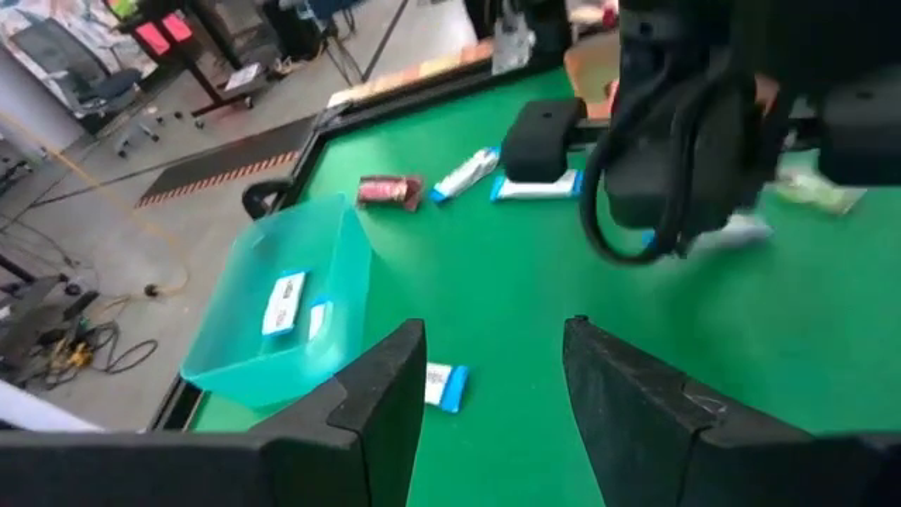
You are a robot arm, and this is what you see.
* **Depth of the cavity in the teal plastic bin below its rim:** 6.2 cm
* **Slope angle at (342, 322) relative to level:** 83°
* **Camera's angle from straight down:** 48°
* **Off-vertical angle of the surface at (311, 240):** 17°
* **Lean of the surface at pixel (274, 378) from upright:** 5°
